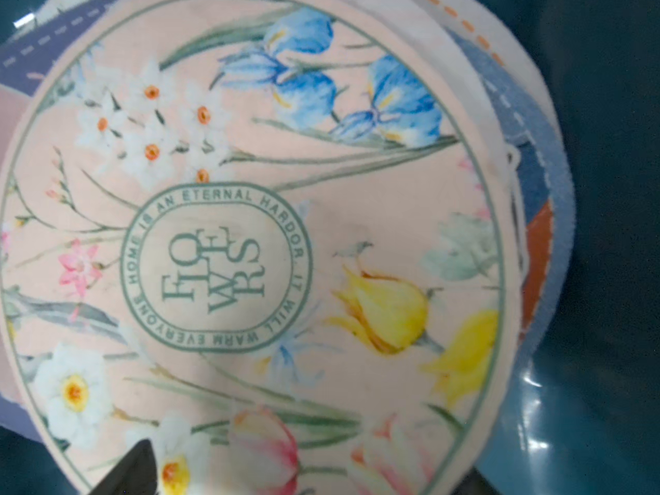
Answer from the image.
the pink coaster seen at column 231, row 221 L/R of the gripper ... Left
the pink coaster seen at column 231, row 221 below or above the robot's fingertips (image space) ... Above
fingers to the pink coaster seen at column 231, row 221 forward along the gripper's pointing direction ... 3.9 centimeters
